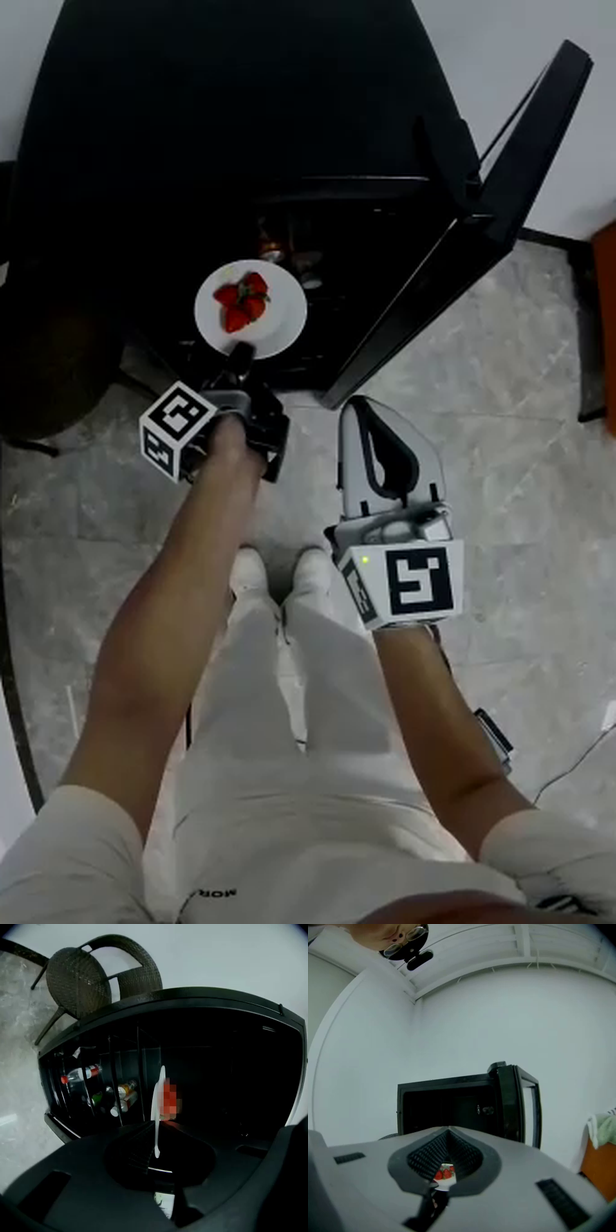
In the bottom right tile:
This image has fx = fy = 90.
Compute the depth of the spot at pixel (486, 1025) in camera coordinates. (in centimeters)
approx. 87.2 cm

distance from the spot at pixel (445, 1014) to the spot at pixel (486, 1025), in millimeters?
approx. 567 mm

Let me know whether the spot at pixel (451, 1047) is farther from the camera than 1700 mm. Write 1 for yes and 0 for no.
0

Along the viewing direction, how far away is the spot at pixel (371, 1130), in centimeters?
approx. 53.2 cm

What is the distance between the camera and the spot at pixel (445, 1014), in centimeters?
approx. 105.9 cm

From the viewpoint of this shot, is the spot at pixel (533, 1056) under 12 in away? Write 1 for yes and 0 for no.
0

